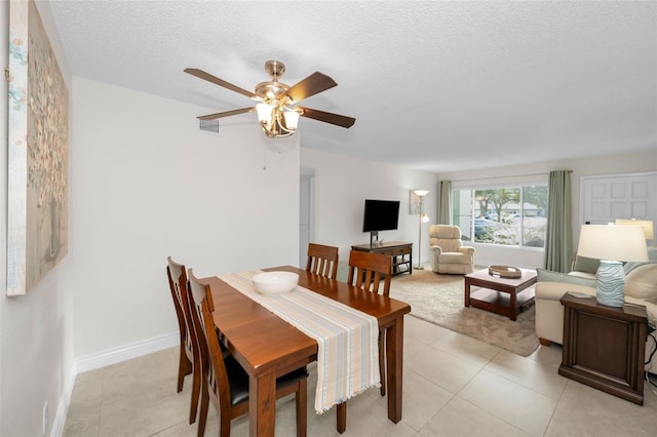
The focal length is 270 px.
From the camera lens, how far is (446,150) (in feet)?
15.3

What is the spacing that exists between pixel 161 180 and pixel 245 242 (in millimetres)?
1031

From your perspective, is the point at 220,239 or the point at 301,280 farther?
the point at 220,239

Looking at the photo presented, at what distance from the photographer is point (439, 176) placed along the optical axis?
741cm

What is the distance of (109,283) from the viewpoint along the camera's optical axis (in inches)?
92.0

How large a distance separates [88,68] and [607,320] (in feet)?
14.2

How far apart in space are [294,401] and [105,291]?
1849 mm

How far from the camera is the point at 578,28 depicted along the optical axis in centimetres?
156

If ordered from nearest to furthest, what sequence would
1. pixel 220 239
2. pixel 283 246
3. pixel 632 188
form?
pixel 220 239
pixel 283 246
pixel 632 188

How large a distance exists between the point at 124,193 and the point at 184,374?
159 cm

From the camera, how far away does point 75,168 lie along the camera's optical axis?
2158 mm

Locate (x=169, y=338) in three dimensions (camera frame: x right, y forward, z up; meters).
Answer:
(-1.53, 2.62, -1.16)

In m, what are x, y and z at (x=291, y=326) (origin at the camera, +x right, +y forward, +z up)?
(-0.19, 1.36, -0.55)

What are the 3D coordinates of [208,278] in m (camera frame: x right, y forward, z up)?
(-0.96, 2.18, -0.48)

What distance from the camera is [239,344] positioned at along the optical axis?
1.19 m

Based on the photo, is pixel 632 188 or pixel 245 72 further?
pixel 632 188

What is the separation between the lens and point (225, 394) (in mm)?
1256

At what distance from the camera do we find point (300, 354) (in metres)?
1.17

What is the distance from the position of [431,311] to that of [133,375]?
3.21m

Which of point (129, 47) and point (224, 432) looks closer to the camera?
point (224, 432)

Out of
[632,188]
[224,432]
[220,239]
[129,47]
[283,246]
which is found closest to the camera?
[224,432]

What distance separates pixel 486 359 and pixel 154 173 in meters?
3.45

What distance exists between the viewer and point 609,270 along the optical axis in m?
2.04
